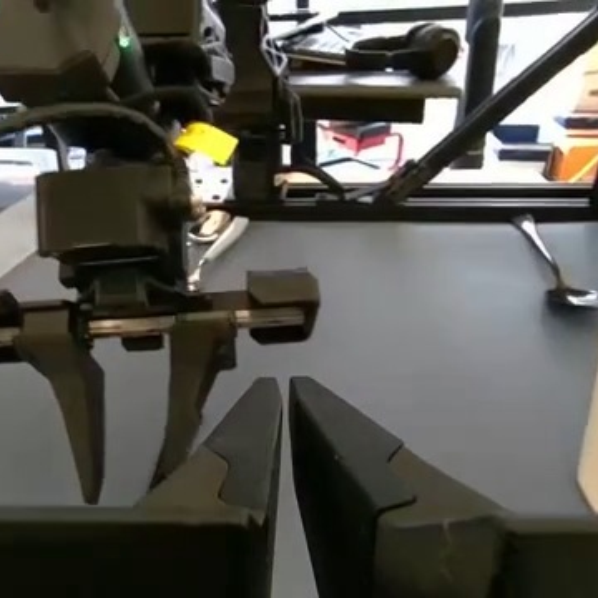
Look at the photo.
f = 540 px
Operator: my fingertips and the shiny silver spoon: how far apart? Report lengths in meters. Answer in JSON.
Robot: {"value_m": 0.382}
